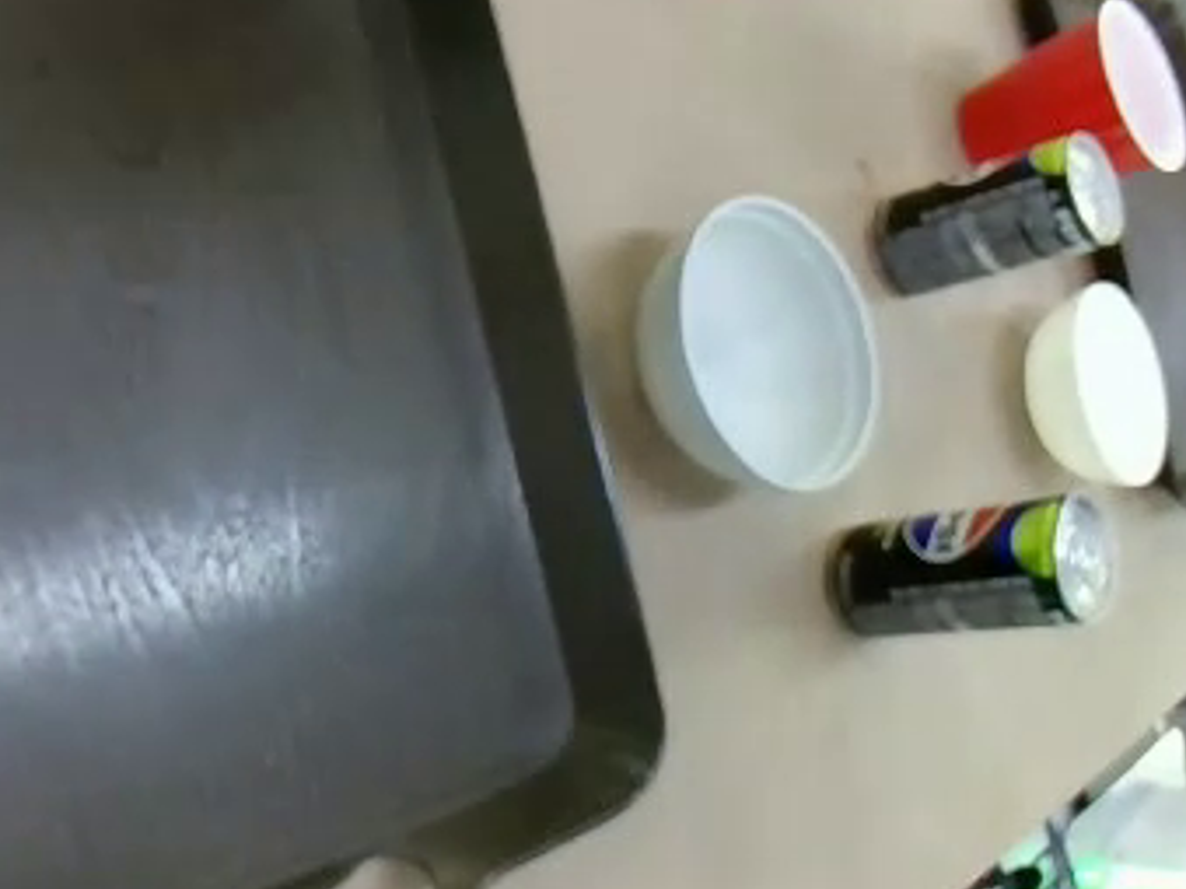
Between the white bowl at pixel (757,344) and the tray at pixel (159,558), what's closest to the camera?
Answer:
the tray
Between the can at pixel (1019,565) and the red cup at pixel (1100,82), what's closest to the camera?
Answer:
the can
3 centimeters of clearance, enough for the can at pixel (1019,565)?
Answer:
no
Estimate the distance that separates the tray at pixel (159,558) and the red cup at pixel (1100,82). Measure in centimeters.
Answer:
Looks like 48.5 centimeters.
